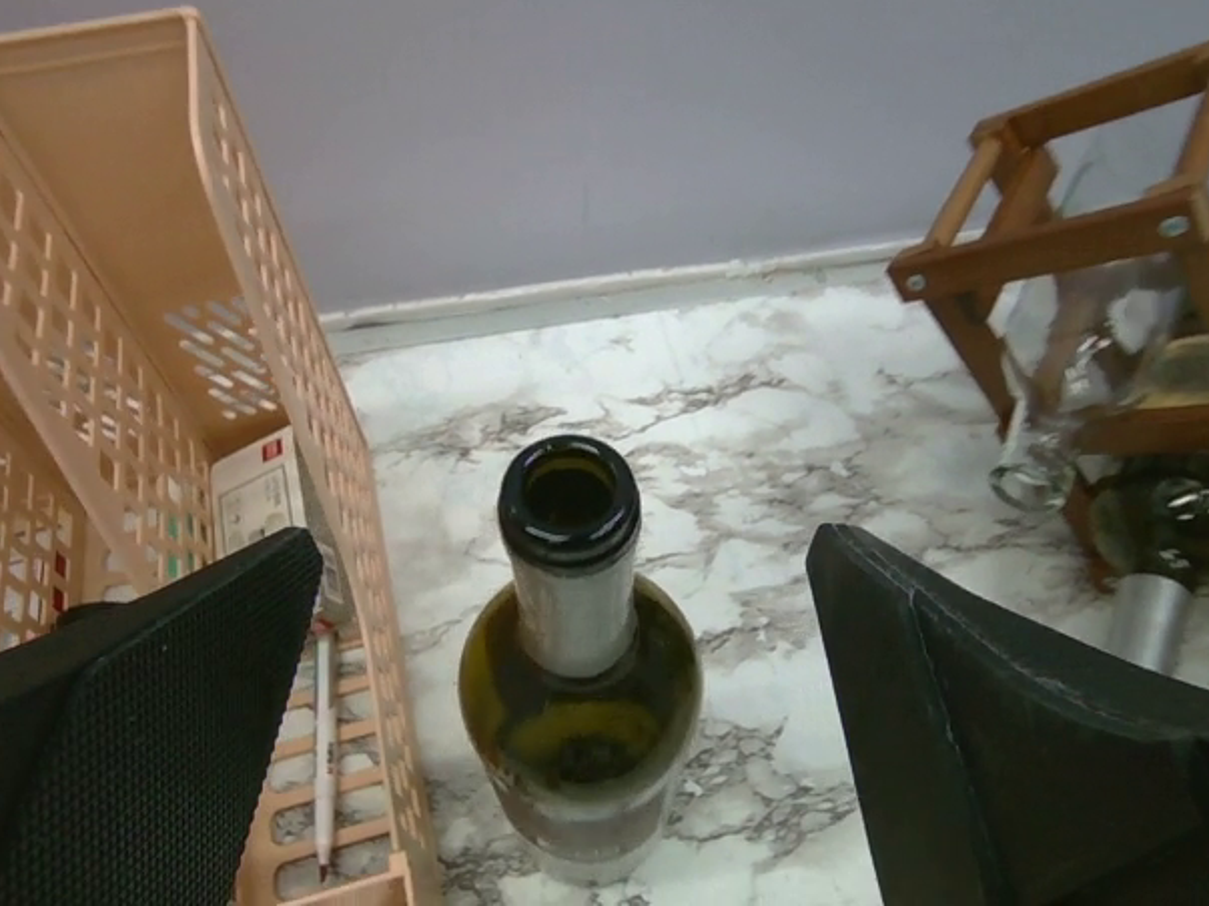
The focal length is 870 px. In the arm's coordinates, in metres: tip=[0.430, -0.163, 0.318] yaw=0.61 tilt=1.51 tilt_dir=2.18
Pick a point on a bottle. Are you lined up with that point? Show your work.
Bottle: pixel (582, 674)
Where the gripper would land if lowered vertically: (571, 728)
Gap right in the picture ~ 0.003 m
Gap up in the picture ~ 0.008 m
Picture right, in the arm's axes = (cos(yaw), sin(yaw)) = (cos(0.61), sin(0.61)) = (0.820, 0.573)
Picture up, in the arm's axes = (-sin(yaw), cos(yaw)) = (-0.573, 0.820)
Move = gap right * picture right + gap up * picture up = 0.003 * (0.820, 0.573) + 0.008 * (-0.573, 0.820) = (-0.002, 0.008) m
Target = tip + move = (0.430, -0.163) + (-0.002, 0.008) = (0.428, -0.155) m
Length of the move = sqrt((-0.002)**2 + 0.008**2) = 0.008 m
Lined up (within 0.02 m)? 0.008 < 0.02, so yes
